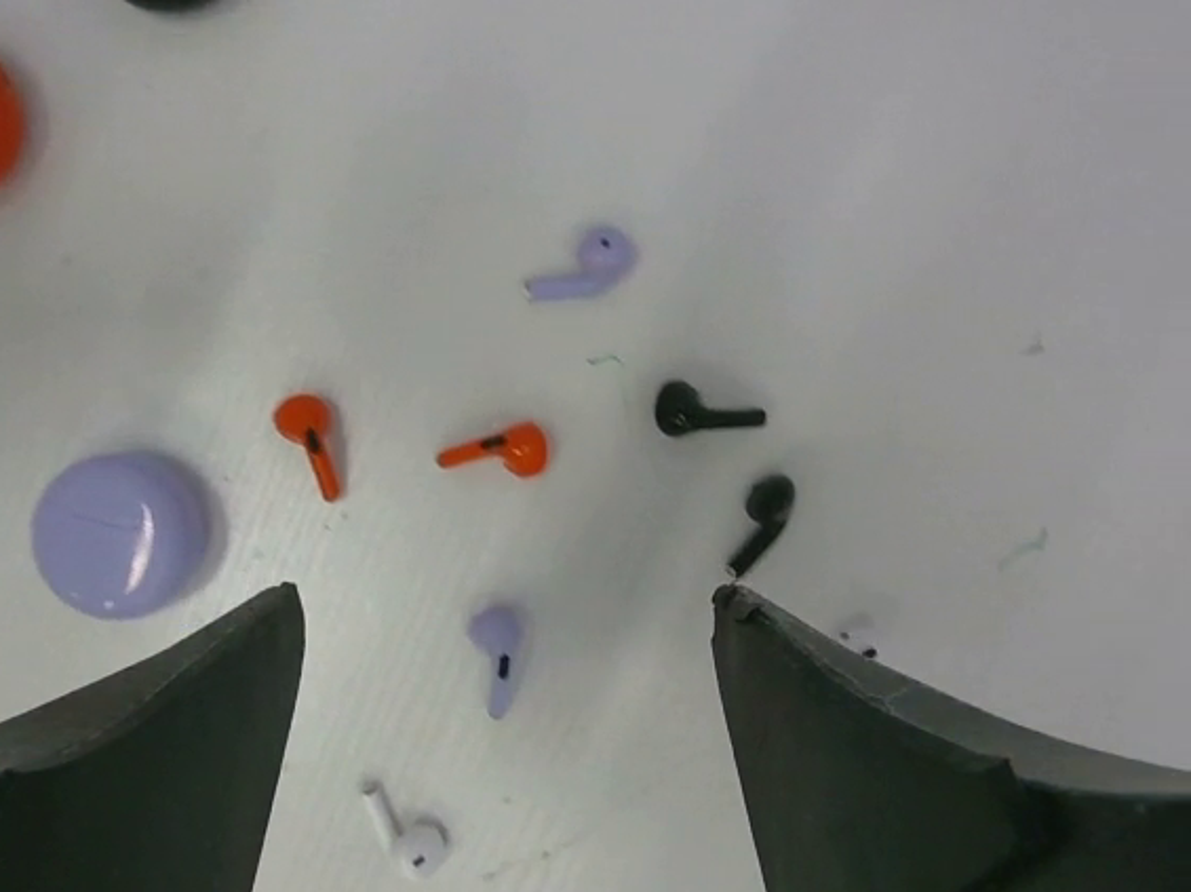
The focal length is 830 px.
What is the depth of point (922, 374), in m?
0.240
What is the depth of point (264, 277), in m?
0.247
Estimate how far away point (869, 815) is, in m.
0.084
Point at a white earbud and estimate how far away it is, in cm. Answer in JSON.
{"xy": [420, 848], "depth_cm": 25.4}
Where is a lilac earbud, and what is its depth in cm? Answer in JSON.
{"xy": [608, 254], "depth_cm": 23.2}
